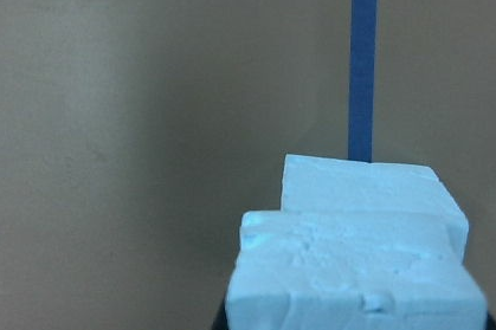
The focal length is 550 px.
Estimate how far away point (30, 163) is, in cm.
23.2
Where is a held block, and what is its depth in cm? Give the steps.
Pixel: (356, 303)
Endpoints: (226, 298), (483, 298)
Size in the image = 483 - 226 = 257 px
Real size ≈ 5.9 cm
Distance = focal length × real size / size in the image = 550 × 5.9 / 257 = 12.6 cm
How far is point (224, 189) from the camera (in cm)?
23.3
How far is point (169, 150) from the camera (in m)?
0.230
